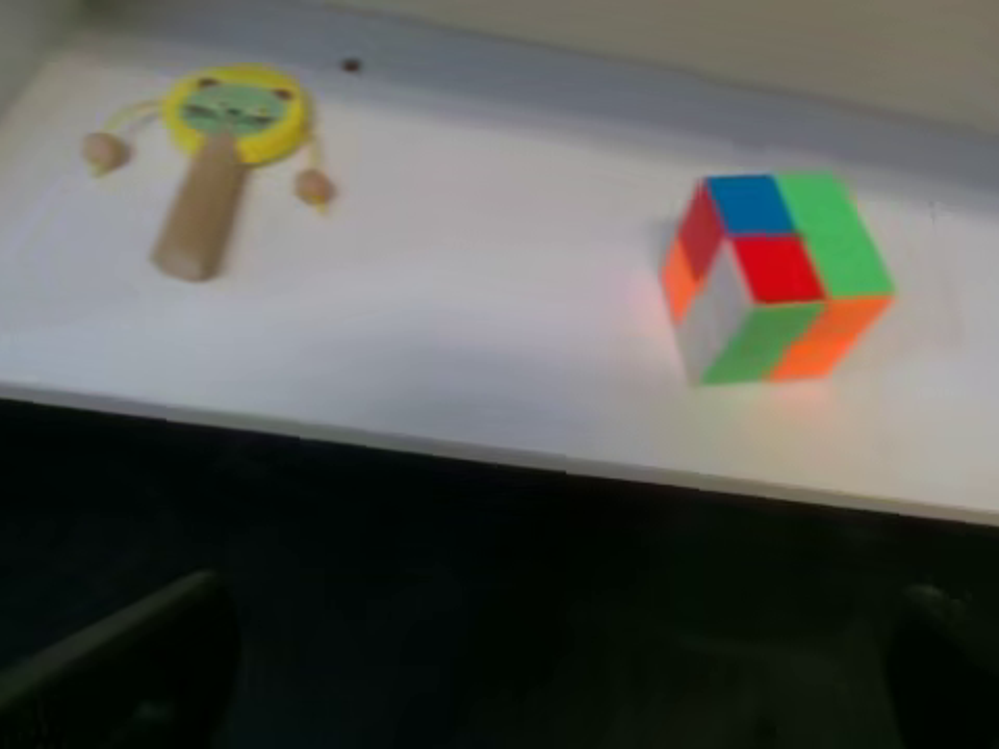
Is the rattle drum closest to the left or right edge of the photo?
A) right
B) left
B
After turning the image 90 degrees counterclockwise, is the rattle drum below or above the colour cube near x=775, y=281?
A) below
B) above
A
